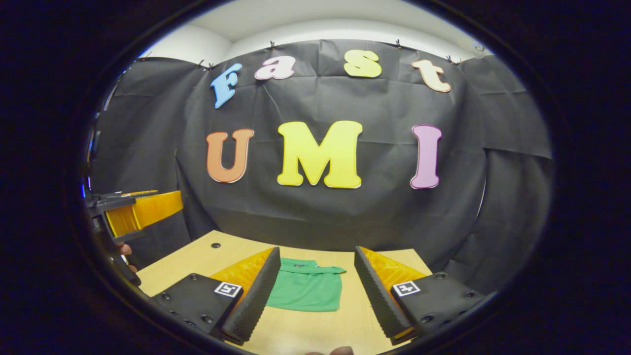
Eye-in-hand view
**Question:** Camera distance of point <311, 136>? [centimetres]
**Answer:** 63.7 centimetres.

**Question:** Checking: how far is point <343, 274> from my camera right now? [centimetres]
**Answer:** 51.3 centimetres.

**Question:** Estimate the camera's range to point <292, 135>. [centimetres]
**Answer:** 64.7 centimetres.

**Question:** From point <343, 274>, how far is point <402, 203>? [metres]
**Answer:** 0.410 metres.

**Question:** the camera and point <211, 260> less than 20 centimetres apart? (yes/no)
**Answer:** No.

